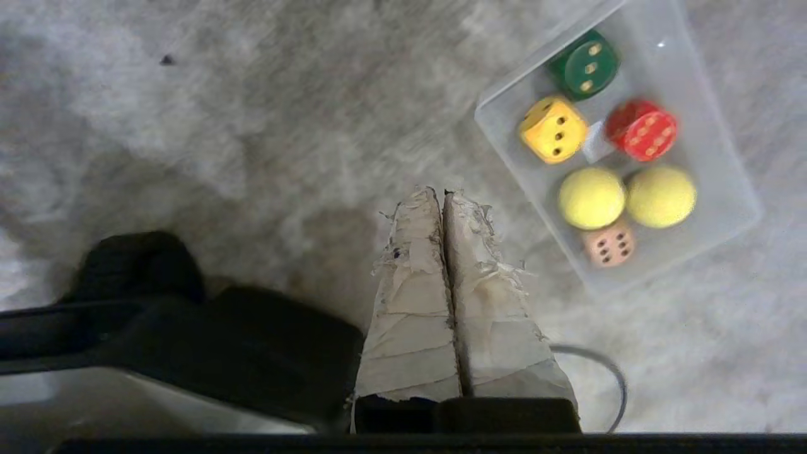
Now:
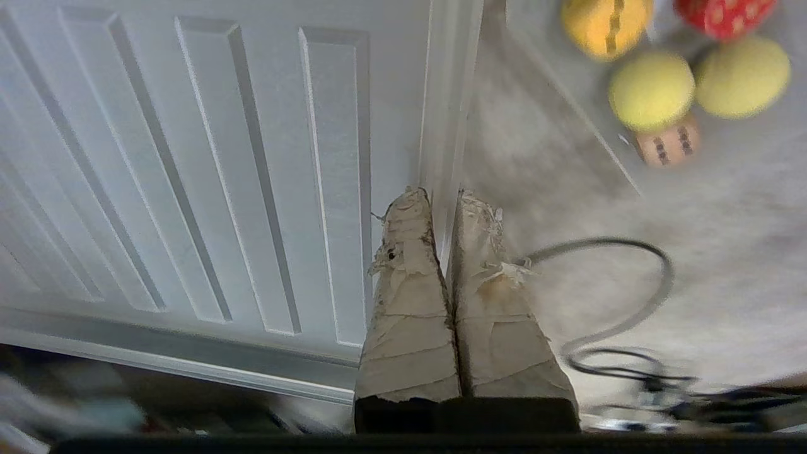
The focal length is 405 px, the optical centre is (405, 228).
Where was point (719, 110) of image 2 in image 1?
[646, 220]
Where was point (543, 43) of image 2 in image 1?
[506, 150]
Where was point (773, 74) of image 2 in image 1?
[684, 196]
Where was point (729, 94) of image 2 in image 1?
[653, 207]
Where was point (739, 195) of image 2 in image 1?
[678, 312]
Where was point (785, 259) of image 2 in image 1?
[730, 389]
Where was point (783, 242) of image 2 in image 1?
[725, 369]
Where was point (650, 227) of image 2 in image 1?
[603, 337]
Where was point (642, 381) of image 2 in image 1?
out of view
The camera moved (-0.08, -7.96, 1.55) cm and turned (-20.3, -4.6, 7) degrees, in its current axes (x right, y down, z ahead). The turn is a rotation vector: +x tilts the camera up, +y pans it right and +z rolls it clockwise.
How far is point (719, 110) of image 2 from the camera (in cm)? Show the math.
Match in image 1: (646, 220)
Lens distortion: small
Without the rotation = (646, 220) rotated by (20.3, 4.6, -7) degrees = (705, 27)
Shift in y = 27 - 110 = -83 px
Pixels from centre = 27 - 228 = -201 px
Depth = (focal length · move down - pixels from centre · move ahead) / shift = (405 · (-7.96) - (-201) · 1.55) / (-83) = (-3223.8 - (-311.55)) / (-83) = -2912.25 / (-83) = 35.1 cm
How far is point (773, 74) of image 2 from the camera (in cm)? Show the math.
Match in image 1: (684, 196)
Lens distortion: small
Without the rotation = (684, 196) rotated by (20.3, 4.6, -7) degrees = (756, -12)
Shift in y = -12 - 74 = -86 px
Pixels from centre = -12 - 228 = -240 px
Depth = (focal length · move down - pixels from centre · move ahead) / shift = (405 · (-7.96) - (-240) · 1.55) / (-86) = (-3223.8 - (-372)) / (-86) = -2851.8 / (-86) = 33.2 cm
